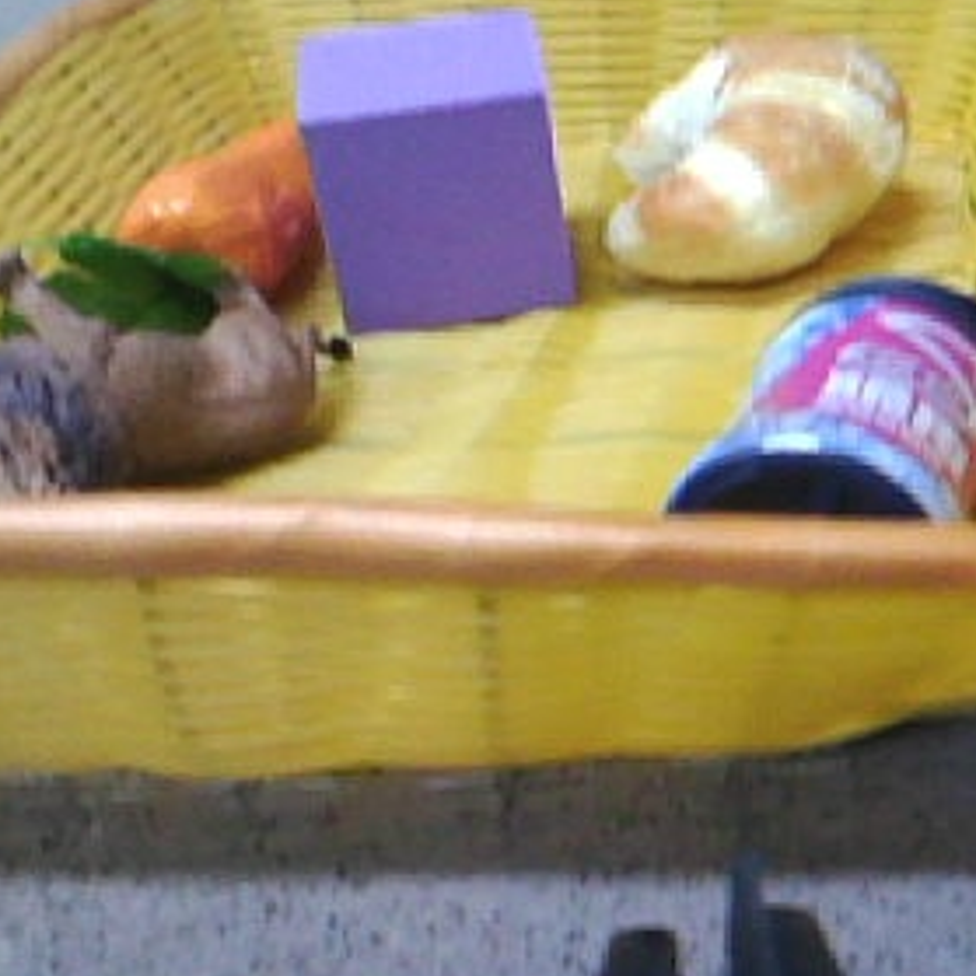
Input: What's the actual width across the purple cube? Report lengths in mm.
Output: 59
Input: distance from camera to the bread roll? Report lengths in mm.
Output: 431
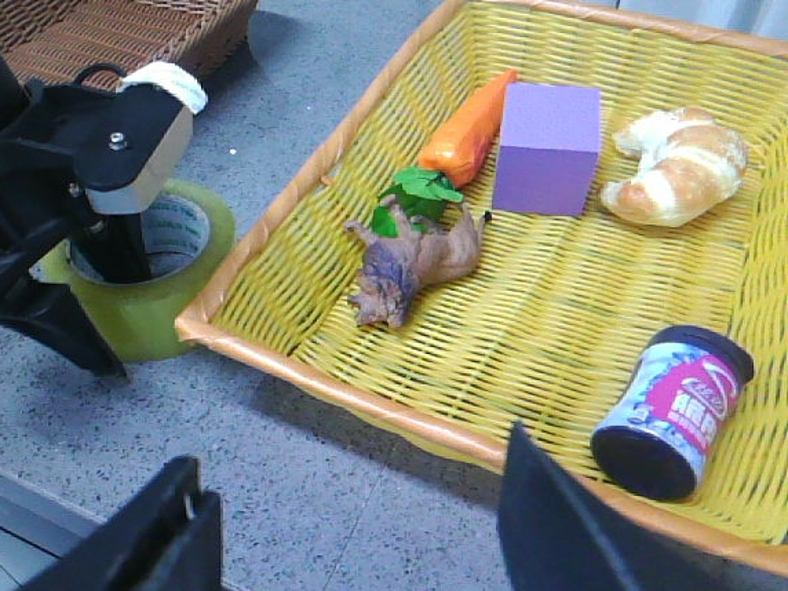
Input: What's the actual width across the pink label? Report lengths in mm.
Output: 32
Input: distance from camera to the ginger-like root at 412,261? Report lengths in mm.
Output: 392
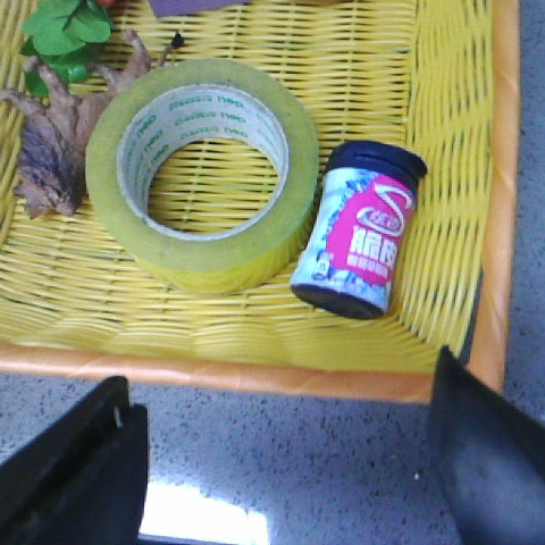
Input: What's the actual width across the tape? Report lengths in mm.
Output: 109
Input: distance from camera to the ginger-like root? Report lengths in mm.
Output: 289
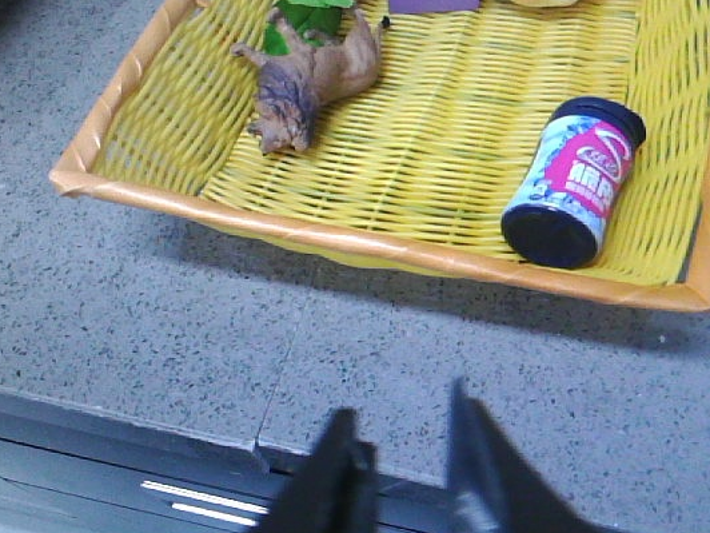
Input: distance from camera to the pink label? Report lengths in mm.
Output: 310
